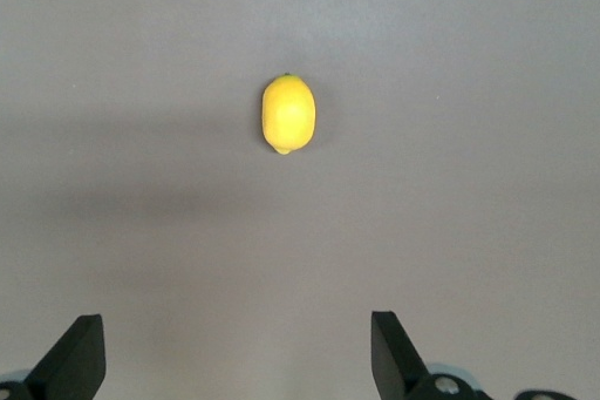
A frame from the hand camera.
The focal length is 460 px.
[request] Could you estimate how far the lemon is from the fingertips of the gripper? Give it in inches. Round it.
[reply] 14 in
